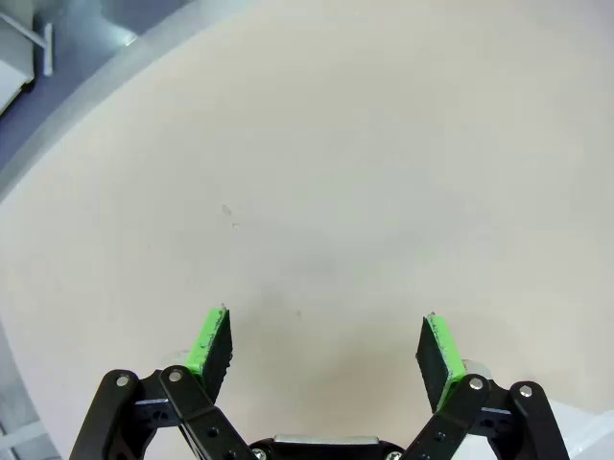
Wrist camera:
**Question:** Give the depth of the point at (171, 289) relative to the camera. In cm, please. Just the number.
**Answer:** 25.4

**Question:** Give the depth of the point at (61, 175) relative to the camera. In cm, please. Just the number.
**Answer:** 28.6

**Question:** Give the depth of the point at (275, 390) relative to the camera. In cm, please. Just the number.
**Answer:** 23.5

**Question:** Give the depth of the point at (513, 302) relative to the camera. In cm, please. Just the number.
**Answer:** 21.6

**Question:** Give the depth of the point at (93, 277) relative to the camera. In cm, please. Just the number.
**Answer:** 26.7

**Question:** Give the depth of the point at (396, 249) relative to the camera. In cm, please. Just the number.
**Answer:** 23.3

